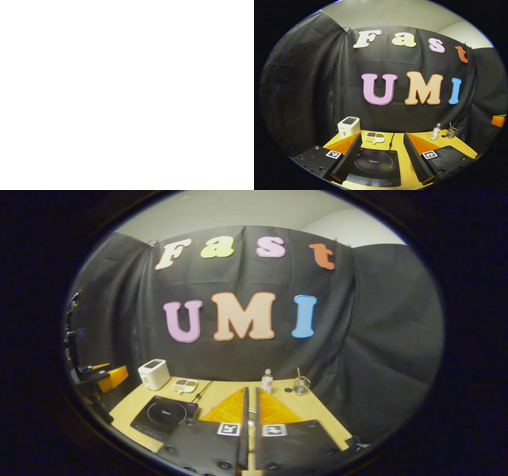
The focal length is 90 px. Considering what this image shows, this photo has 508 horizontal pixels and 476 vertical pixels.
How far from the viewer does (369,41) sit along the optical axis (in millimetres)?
650

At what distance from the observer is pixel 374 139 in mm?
576

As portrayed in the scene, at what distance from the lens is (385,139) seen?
1.956 ft

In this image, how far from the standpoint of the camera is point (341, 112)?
2.348 ft

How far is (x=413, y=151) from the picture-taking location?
7.7 cm

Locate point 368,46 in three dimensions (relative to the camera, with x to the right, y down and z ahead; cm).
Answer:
(-11.9, -51.2, 65.5)

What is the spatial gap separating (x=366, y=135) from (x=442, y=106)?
0.749 meters

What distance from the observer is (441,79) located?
0.613 meters

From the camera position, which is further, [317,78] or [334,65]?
[334,65]

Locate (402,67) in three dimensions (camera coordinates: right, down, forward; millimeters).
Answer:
(173, -252, 640)

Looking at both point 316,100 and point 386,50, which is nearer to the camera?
point 316,100

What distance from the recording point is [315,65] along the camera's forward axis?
1.550ft

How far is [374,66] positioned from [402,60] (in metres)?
0.233

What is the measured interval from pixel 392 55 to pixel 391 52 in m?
0.039

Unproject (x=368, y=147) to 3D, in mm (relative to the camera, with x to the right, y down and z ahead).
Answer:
(-87, 410, 478)

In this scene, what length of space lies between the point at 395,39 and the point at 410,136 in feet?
2.746

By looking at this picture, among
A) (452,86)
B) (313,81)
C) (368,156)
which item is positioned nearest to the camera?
(368,156)

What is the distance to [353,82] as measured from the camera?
0.690 m

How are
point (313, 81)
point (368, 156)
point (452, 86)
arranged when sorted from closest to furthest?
point (368, 156), point (313, 81), point (452, 86)

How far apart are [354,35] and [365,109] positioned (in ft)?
2.921

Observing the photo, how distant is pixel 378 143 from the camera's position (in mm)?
537

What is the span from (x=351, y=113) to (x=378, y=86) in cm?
36.7

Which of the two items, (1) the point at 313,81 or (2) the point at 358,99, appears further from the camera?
(2) the point at 358,99
